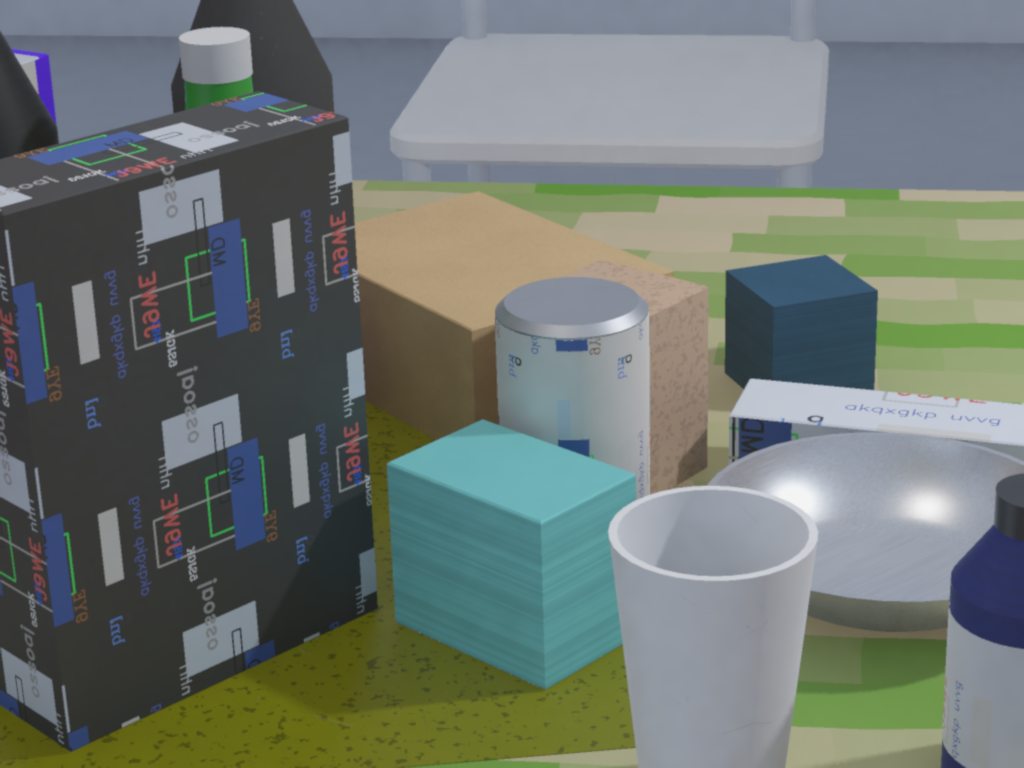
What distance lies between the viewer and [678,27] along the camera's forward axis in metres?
4.381

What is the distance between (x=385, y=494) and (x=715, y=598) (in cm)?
34.1

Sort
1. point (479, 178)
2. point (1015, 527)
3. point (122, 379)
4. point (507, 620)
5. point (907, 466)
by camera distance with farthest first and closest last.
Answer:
point (479, 178) → point (907, 466) → point (507, 620) → point (122, 379) → point (1015, 527)

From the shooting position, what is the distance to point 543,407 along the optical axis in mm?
948

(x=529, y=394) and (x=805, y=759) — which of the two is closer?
(x=805, y=759)

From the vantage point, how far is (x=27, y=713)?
88.6 centimetres

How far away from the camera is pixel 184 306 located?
2.787 feet

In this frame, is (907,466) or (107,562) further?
(907,466)

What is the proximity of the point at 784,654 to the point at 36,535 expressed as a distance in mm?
280

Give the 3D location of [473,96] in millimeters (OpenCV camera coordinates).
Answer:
(-41, -306, 2389)

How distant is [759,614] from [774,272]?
1.414 ft

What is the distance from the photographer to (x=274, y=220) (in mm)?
869

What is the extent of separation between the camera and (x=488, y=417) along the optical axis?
109.5 cm

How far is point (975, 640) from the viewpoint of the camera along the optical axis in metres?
0.794

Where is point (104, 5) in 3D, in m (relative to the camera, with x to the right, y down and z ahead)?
(-0.822, -0.764, 4.535)

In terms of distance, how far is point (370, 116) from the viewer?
13.018 feet

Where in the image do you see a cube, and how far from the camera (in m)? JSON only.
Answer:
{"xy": [800, 324], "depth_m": 1.133}

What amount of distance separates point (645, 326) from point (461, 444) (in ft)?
0.307
